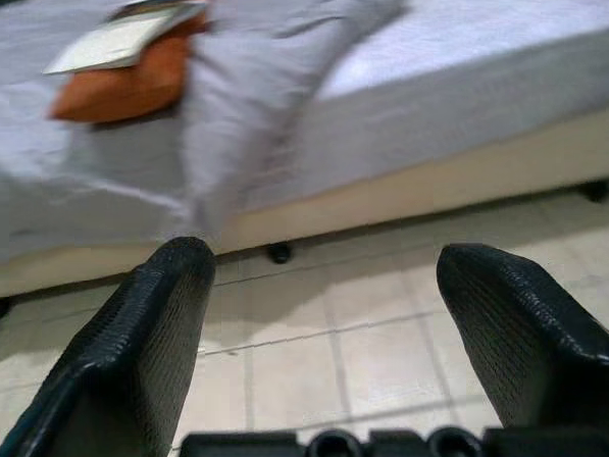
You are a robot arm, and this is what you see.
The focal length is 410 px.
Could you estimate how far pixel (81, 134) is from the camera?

It's 0.759 m away.

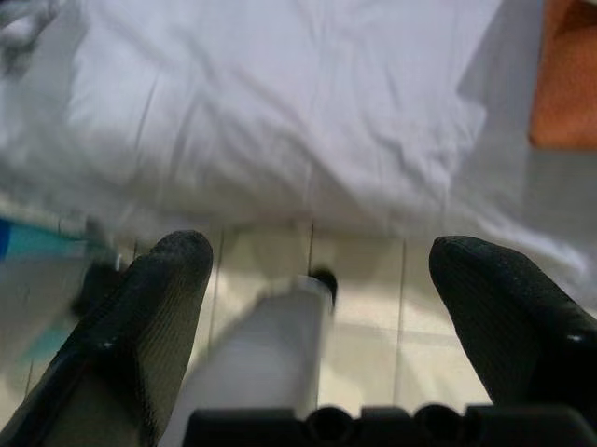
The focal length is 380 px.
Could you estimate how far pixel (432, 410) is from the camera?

It's 0.055 m away.

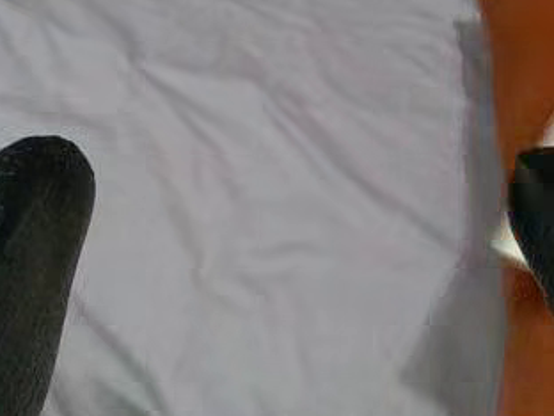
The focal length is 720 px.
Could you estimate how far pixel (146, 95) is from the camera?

It's 0.577 m away.

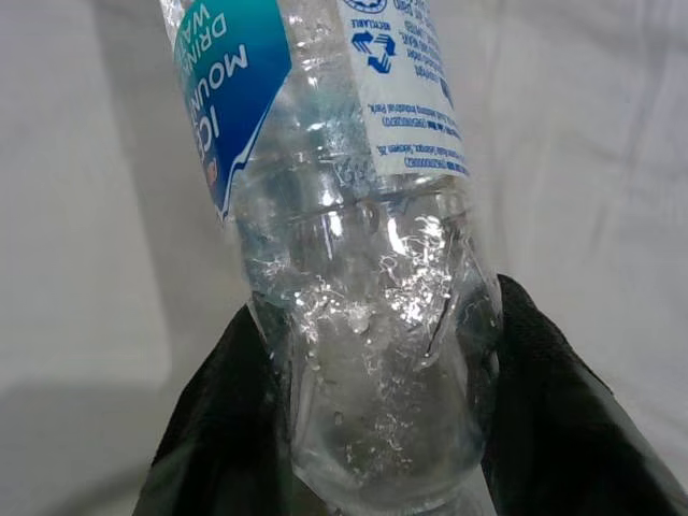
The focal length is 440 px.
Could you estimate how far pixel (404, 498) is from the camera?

It's 0.076 m away.

